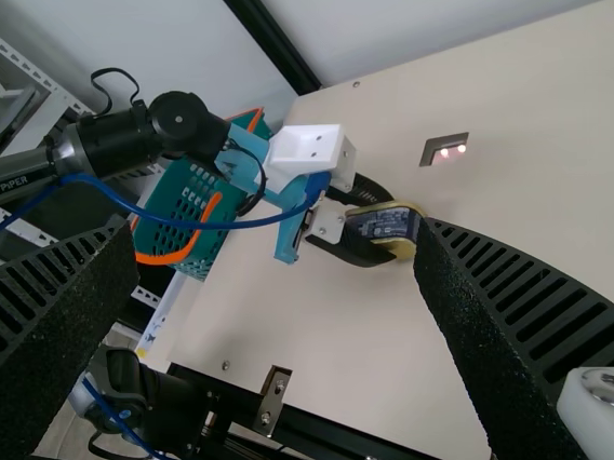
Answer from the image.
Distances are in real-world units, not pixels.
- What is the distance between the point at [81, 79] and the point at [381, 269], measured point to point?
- Approximately 120.0 cm.
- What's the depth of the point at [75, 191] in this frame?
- Maybe 125.2 cm.
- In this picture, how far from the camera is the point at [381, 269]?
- The point at [381, 269] sits about 54.1 cm away.
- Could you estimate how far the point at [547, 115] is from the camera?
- 51.8 cm.
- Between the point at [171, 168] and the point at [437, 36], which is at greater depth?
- The point at [171, 168], I'd say.
